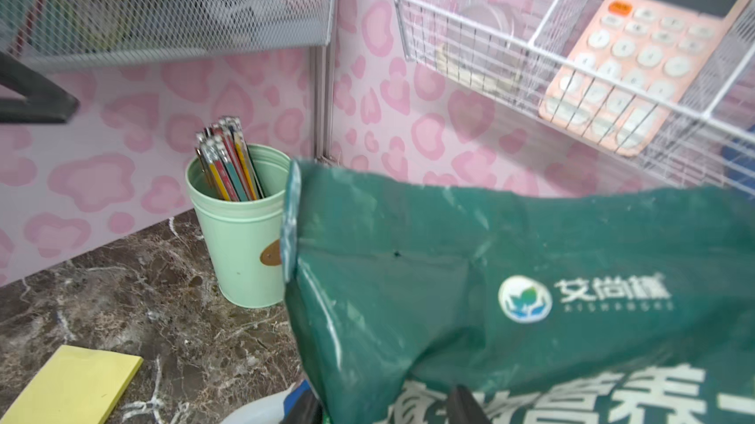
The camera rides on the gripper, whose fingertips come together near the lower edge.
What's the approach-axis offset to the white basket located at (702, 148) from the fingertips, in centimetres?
15.3 centimetres.

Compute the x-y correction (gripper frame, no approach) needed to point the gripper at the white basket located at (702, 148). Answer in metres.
Right 0.227 metres and up 0.047 metres.

